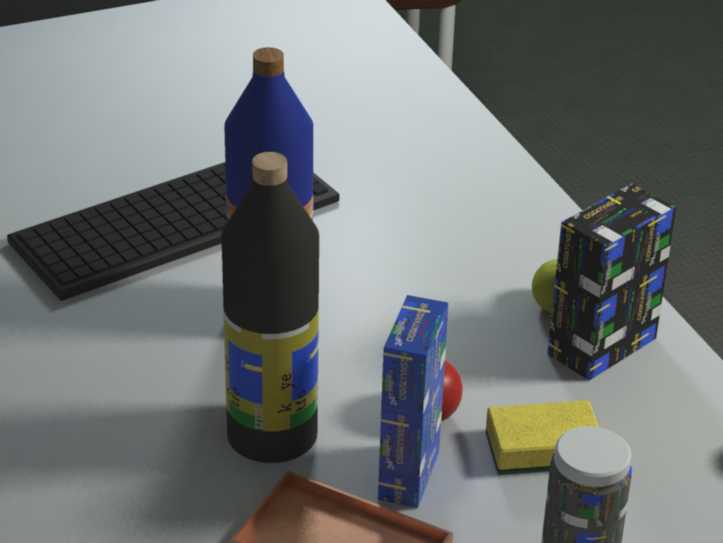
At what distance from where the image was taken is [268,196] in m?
1.534

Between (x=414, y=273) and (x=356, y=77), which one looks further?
(x=356, y=77)

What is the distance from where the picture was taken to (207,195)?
202.1cm

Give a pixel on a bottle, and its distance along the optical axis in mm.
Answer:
(271,319), 1578 mm

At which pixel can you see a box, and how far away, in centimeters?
[411, 400], 155.9 centimeters

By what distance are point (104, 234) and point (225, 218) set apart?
137mm

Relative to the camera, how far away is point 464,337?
72.56 inches

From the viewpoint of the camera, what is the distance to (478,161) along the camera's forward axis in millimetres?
2125

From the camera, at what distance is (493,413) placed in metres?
1.695

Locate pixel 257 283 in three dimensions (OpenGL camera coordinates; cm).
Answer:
(-9.2, -1.1, -155.6)

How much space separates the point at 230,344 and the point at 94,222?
1.355 ft

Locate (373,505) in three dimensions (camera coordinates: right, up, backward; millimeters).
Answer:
(11, -214, -1613)

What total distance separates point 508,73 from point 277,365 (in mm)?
2526

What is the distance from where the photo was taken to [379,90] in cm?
225.9

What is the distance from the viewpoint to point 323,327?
72.93 inches

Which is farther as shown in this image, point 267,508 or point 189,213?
point 189,213

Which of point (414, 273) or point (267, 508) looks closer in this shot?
point (267, 508)

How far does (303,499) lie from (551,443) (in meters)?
0.240

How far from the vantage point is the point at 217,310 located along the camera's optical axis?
1872 mm
